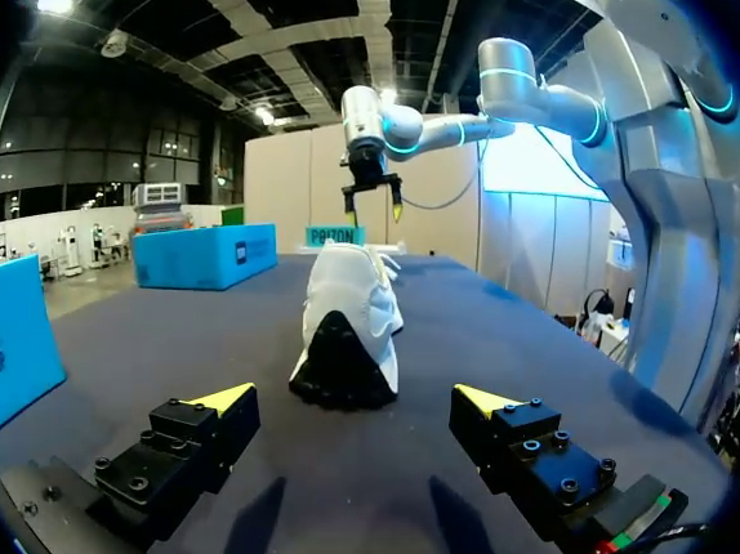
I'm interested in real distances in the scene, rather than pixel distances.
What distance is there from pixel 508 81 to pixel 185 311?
2.408 feet

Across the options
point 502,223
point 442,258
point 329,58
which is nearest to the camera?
point 442,258

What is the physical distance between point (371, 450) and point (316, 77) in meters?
6.035

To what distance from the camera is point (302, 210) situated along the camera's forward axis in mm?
2597

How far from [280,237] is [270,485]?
2.763m

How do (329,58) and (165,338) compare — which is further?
(329,58)

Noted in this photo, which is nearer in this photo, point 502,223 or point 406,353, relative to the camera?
point 406,353

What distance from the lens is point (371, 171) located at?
0.562 meters

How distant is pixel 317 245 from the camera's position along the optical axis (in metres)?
1.992

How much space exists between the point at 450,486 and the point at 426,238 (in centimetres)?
224.1

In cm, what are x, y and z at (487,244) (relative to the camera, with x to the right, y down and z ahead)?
(102.4, -28.9, 220.1)

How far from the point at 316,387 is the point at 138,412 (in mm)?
161

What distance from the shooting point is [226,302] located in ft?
1.507

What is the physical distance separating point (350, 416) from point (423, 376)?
0.089m

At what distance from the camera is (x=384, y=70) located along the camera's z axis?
399.9cm

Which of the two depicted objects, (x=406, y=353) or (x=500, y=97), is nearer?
(x=406, y=353)

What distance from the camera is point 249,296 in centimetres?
49.8

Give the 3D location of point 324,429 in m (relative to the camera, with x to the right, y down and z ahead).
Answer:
(-0.032, 0.109, 0.170)

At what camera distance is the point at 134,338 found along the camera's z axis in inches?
10.66

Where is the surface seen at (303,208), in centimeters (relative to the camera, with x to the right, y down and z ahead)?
(-65.3, -68.8, 259.1)

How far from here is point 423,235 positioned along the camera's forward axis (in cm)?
226.9

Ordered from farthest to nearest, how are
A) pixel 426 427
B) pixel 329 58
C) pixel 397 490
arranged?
pixel 329 58 > pixel 426 427 > pixel 397 490

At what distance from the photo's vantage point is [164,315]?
37.1 centimetres
